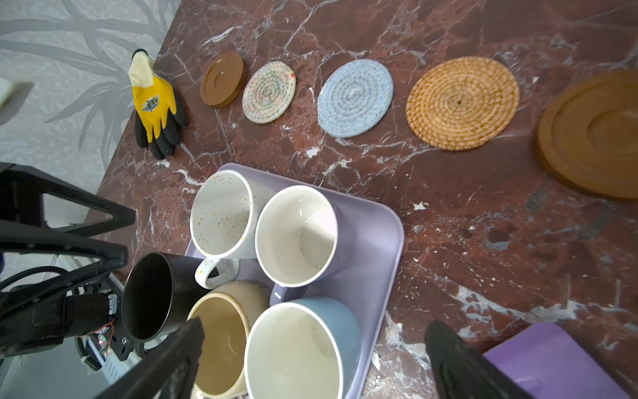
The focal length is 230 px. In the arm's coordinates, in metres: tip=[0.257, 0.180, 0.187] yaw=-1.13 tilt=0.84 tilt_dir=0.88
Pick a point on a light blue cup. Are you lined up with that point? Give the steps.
Light blue cup: pixel (304, 338)
Where the gripper would land, going straight down: (376, 292)
Offset right in the picture ≈ -0.075 m
Offset up in the picture ≈ -0.045 m
Picture right, in the arm's axes = (cos(yaw), sin(yaw)) = (cos(-1.13), sin(-1.13)) = (0.427, -0.904)
Picture up, in the arm's axes = (-sin(yaw), cos(yaw)) = (0.904, 0.427)
Move = offset right · picture right + offset up · picture up = -0.075 · (0.427, -0.904) + (-0.045) · (0.904, 0.427) = (-0.073, 0.049) m
New position = tip + move = (0.257, 0.180) + (-0.073, 0.049) = (0.184, 0.229) m
Distance to move = √((-0.073)² + 0.049²) = 0.088 m
Lined up (within 0.02 m)? 0.088 ≥ 0.02, so no
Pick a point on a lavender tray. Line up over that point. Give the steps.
Lavender tray: pixel (360, 286)
Where the gripper would land, going straight down: (376, 292)
Offset right in the picture ≈ -0.018 m
Offset up in the picture ≈ 0.005 m
Picture right, in the arm's axes = (cos(yaw), sin(yaw)) = (cos(-1.13), sin(-1.13)) = (0.427, -0.904)
Picture up, in the arm's axes = (-sin(yaw), cos(yaw)) = (0.904, 0.427)
Move = offset right · picture right + offset up · picture up = -0.018 · (0.427, -0.904) + 0.005 · (0.904, 0.427) = (-0.003, 0.018) m
New position = tip + move = (0.257, 0.180) + (-0.003, 0.018) = (0.254, 0.198) m
Distance to move = √((-0.003)² + 0.018²) = 0.018 m
Lined up to begin with (within 0.02 m)? 0.018 < 0.02, so yes
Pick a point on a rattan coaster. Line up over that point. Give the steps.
Rattan coaster: pixel (462, 105)
Where the gripper would land, going straight down: (376, 292)
Offset right in the picture ≈ 0.109 m
Offset up in the picture ≈ 0.186 m
Picture right, in the arm's axes = (cos(yaw), sin(yaw)) = (cos(-1.13), sin(-1.13)) = (0.427, -0.904)
Picture up, in the arm's axes = (-sin(yaw), cos(yaw)) = (0.904, 0.427)
Move = offset right · picture right + offset up · picture up = 0.109 · (0.427, -0.904) + 0.186 · (0.904, 0.427) = (0.215, -0.019) m
New position = tip + move = (0.257, 0.180) + (0.215, -0.019) = (0.472, 0.161) m
Distance to move = √(0.215² + (-0.019)²) = 0.216 m
Lined up to begin with (within 0.02 m)? 0.216 ≥ 0.02, so no
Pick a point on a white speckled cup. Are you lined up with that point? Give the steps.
White speckled cup: pixel (231, 200)
Where the gripper would land, going straight down: (376, 292)
Offset right in the picture ≈ -0.170 m
Offset up in the picture ≈ 0.104 m
Picture right, in the arm's axes = (cos(yaw), sin(yaw)) = (cos(-1.13), sin(-1.13)) = (0.427, -0.904)
Picture up, in the arm's axes = (-sin(yaw), cos(yaw)) = (0.904, 0.427)
Move = offset right · picture right + offset up · picture up = -0.170 · (0.427, -0.904) + 0.104 · (0.904, 0.427) = (0.021, 0.198) m
New position = tip + move = (0.257, 0.180) + (0.021, 0.198) = (0.278, 0.378) m
Distance to move = √(0.021² + 0.198²) = 0.199 m
Lined up (within 0.02 m)? 0.199 ≥ 0.02, so no
